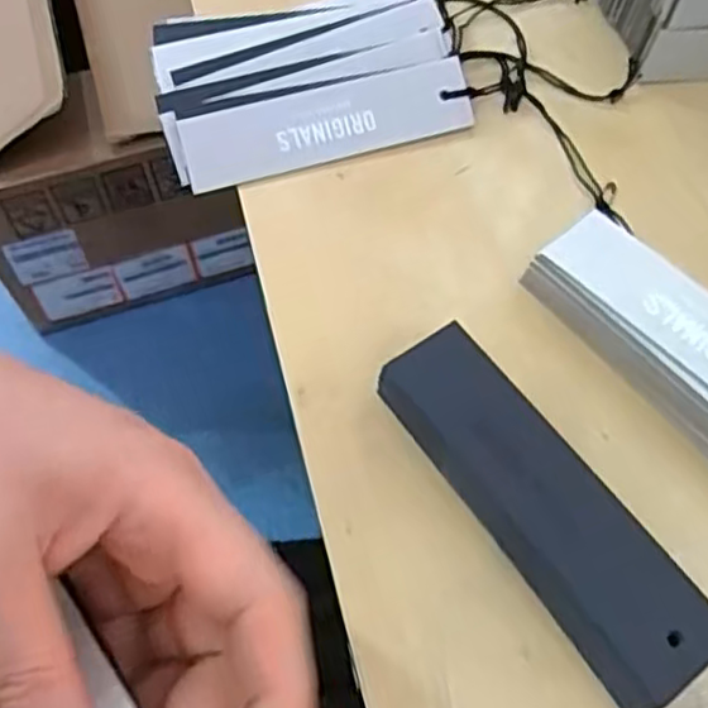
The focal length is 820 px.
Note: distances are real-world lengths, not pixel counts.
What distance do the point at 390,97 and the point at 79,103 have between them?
0.804 metres

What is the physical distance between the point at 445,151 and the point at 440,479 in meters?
0.149

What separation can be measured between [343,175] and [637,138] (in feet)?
0.443

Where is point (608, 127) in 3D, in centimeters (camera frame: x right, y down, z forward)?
(11.6, -10.4, 36.4)

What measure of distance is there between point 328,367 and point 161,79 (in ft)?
0.522

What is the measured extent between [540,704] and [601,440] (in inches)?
3.50

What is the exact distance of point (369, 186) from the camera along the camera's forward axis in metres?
0.346

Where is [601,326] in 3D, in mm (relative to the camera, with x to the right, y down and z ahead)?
(89, -10, 296)

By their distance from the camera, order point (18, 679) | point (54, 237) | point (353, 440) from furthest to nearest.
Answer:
point (54, 237) > point (353, 440) > point (18, 679)

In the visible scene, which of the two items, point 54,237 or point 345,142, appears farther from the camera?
point 54,237

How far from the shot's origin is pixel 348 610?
0.886 ft

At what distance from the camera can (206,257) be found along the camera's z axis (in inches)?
43.93

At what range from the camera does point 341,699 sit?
421 millimetres

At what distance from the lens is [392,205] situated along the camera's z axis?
0.341m

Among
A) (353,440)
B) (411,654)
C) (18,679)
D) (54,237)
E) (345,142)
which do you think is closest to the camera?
(18,679)

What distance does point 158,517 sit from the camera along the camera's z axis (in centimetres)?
20.8

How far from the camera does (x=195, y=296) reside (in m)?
1.192

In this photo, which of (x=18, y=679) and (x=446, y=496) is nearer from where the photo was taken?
(x=18, y=679)

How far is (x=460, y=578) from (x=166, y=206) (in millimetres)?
777

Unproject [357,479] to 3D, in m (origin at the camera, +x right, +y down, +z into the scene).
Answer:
(0.001, 0.042, 0.285)

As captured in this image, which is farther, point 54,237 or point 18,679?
point 54,237

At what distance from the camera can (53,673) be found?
0.199m

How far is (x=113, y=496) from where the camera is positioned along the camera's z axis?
0.207 metres
